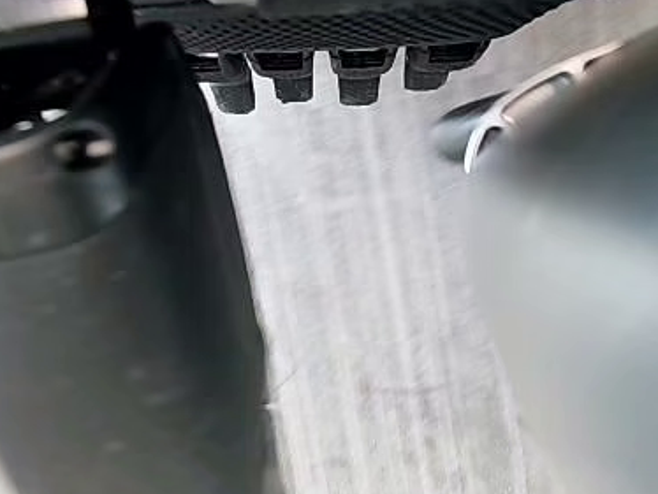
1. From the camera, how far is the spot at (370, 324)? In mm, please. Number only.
713
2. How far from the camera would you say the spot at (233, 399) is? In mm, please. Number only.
69
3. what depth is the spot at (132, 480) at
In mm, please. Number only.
62
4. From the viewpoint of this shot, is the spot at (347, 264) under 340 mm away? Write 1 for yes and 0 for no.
0
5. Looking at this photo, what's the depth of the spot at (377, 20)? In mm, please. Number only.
68
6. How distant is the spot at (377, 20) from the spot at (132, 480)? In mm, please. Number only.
64
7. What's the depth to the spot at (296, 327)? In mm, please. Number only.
734
